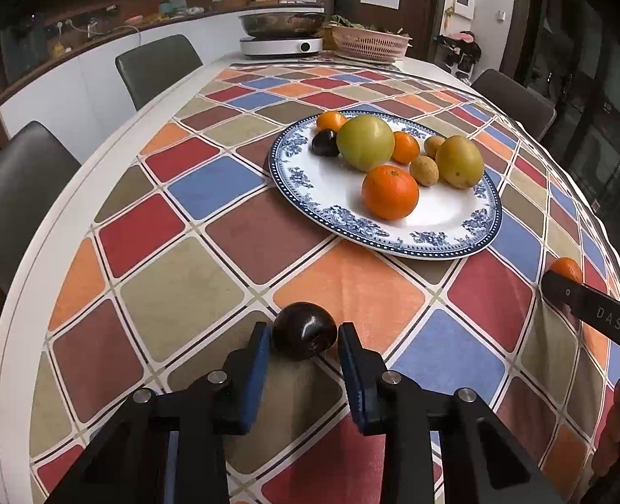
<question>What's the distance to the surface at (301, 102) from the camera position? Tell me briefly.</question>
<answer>The depth is 326 mm.</answer>
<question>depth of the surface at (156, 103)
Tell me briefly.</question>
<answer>I'd estimate 368 mm.</answer>
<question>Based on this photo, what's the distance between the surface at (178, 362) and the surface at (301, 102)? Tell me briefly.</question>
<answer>I'd say 351 mm.</answer>
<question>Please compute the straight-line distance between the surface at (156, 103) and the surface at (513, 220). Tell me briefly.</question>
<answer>Estimated: 586 mm.</answer>
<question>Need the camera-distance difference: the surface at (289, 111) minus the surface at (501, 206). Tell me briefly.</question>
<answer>It's 116 mm farther away.</answer>
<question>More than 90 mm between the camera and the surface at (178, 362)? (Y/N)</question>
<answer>Y</answer>
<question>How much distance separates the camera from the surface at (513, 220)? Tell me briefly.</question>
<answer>It's 200 mm away.</answer>
